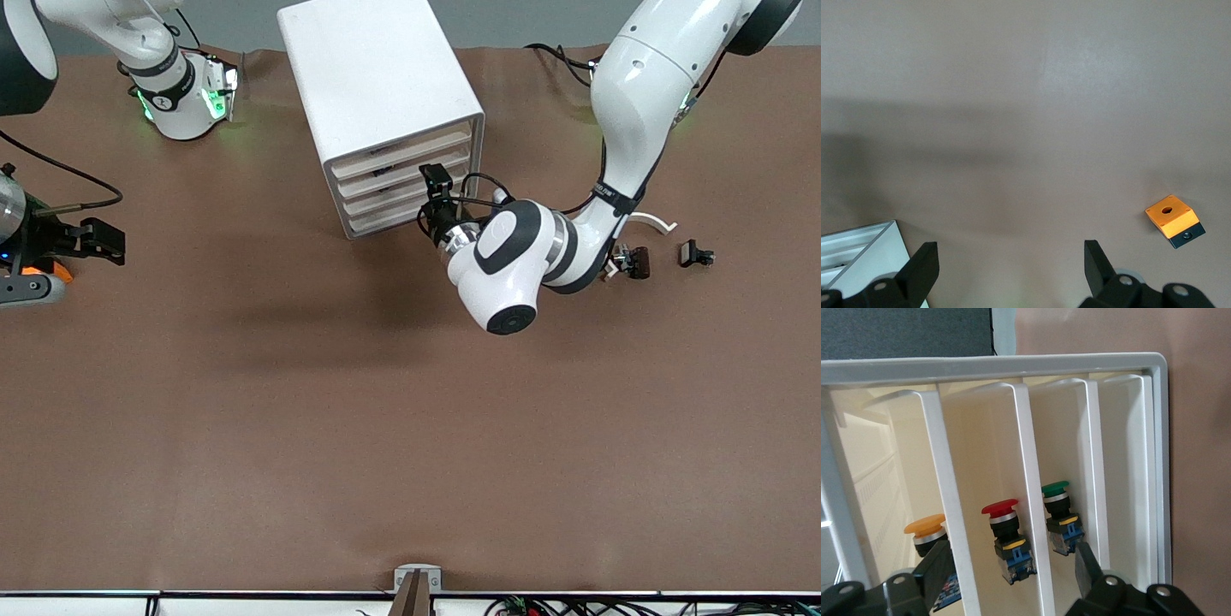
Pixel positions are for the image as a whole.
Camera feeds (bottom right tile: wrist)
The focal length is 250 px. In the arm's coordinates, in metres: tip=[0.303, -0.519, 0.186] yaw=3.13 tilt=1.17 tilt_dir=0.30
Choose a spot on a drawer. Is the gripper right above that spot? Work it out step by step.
Drawer: at (959, 519)
Where the gripper would land: (1199, 496)
Offset right in the image ≈ -0.032 m
Offset up in the image ≈ 0.020 m, after correcting for the viewing angle (in raw pixels, the point is below the landing spot)
Image right, in the arm's axes = (cos(yaw), sin(yaw)) = (cos(3.13), sin(3.13)) = (-1.000, 0.012)
Image up, in the arm's axes = (-sin(yaw), cos(yaw)) = (-0.012, -1.000)
Move = offset right × image right + offset up × image up = -0.032 × (-1.000, 0.012) + 0.020 × (-0.012, -1.000) = (0.032, -0.020) m
Target = tip + move = (0.303, -0.519) + (0.032, -0.020) = (0.335, -0.539) m
Distance to move = √(0.032² + (-0.020)²) = 0.038 m
Lined up (within 0.02 m)? 0.038 ≥ 0.02, so no
